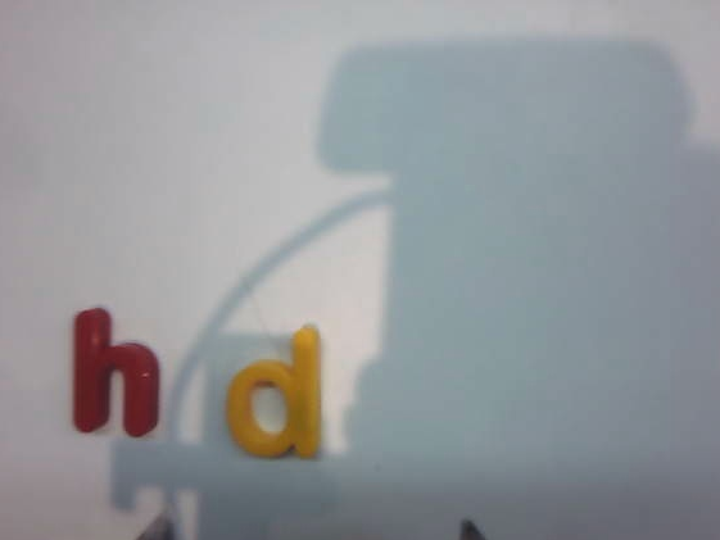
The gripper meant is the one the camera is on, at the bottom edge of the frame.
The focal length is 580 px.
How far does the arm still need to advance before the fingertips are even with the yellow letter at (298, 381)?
Roughly 52 millimeters ahead of the tips.
